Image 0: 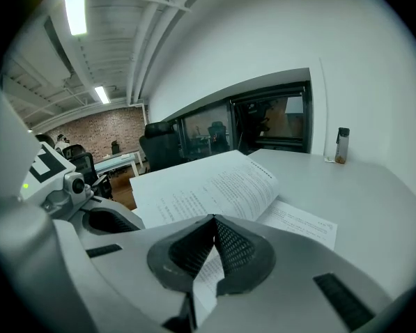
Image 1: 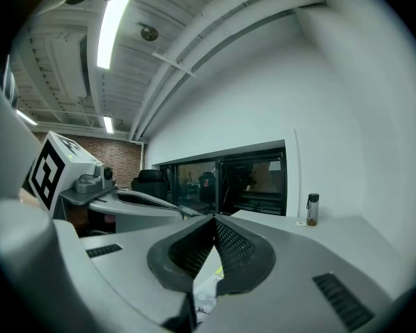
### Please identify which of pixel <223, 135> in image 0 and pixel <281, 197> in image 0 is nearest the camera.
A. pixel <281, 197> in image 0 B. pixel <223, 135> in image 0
A

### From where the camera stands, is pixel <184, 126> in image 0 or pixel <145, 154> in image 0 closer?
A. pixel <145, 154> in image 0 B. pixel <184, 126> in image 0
A

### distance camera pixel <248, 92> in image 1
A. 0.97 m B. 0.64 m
A

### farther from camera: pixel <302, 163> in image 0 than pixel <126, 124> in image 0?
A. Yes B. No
B

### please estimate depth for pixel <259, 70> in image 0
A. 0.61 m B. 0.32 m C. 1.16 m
A

